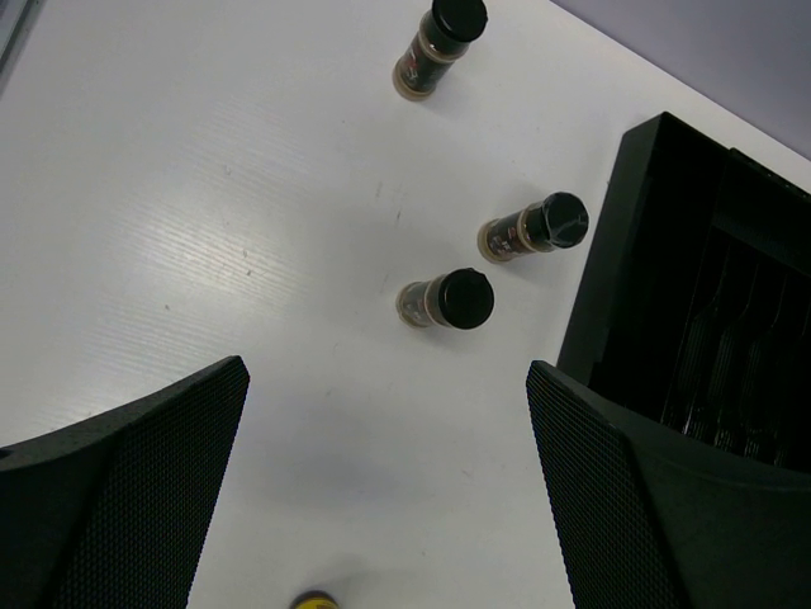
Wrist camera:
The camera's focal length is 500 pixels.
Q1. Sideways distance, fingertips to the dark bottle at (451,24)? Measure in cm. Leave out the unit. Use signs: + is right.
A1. 3.5

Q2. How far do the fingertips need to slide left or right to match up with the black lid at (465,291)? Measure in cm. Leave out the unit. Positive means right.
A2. 4.5

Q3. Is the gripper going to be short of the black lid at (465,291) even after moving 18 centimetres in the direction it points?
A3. no

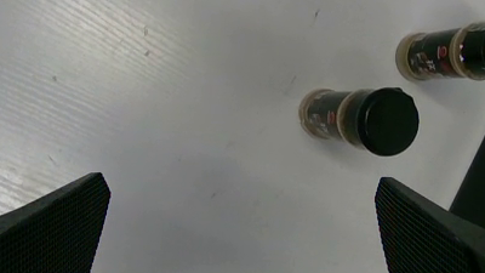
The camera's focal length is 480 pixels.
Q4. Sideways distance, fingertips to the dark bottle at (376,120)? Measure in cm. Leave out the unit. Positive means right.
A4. 7.3

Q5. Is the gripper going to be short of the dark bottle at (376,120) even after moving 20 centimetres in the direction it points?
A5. no

